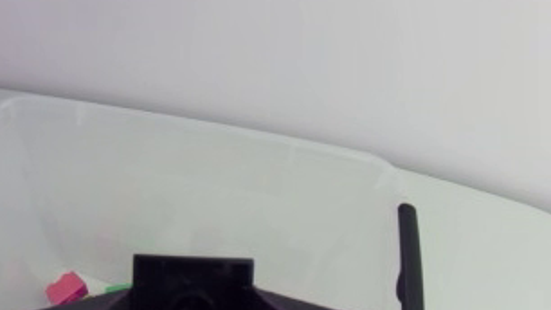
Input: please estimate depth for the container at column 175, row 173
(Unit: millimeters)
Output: 263 mm
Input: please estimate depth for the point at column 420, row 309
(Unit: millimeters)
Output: 163 mm
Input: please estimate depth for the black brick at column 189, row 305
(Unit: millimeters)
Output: 96 mm
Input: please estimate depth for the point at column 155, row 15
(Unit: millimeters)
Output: 480 mm
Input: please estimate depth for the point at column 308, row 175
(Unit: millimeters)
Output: 251 mm
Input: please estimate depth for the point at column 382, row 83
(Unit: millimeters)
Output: 489 mm
